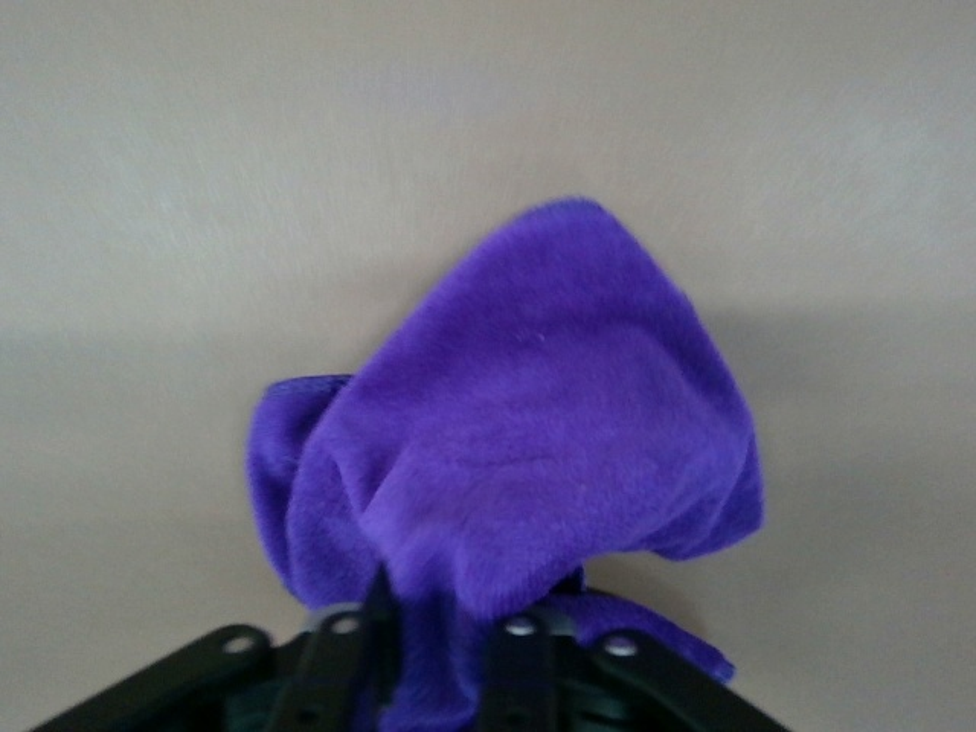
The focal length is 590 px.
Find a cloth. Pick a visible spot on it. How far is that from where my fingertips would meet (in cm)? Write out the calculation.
Where the fingertips would meet: pixel (452, 583), depth ~ 16.4 cm
Cloth: pixel (551, 420), depth ~ 15.4 cm
Forward = object depth - fingertip depth = 15.4 - 16.4 = -1.0 cm
Right of the fingertips ~ 2.6 cm
Down from the fingertips ~ -4.6 cm
Distance = sqrt(forward**2 + right**2 + down**2) = sqrt((-1.0)**2 + 2.6**2 + (-4.6)**2) = 5.4 cm
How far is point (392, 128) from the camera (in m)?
0.18
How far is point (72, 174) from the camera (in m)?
0.18
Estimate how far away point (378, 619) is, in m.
0.12
